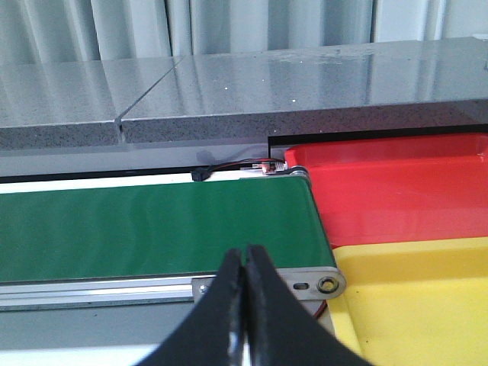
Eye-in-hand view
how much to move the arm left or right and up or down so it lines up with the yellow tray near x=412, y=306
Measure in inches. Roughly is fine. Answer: 6 inches to the right and 6 inches down, roughly.
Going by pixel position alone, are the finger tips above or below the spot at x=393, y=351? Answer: In the photo, the finger tips are above the spot at x=393, y=351.
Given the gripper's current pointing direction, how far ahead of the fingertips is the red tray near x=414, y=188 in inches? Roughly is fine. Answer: Approx. 14 inches.
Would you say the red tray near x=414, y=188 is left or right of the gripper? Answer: Right, that's it.
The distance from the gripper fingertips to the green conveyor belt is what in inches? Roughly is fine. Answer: Something like 9 inches.
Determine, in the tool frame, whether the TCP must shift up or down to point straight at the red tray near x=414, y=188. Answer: To aim directly at the red tray near x=414, y=188, the end effector must shift, in its own frame, down.
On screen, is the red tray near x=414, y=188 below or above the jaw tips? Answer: The red tray near x=414, y=188 appears above the jaw tips in the camera image.
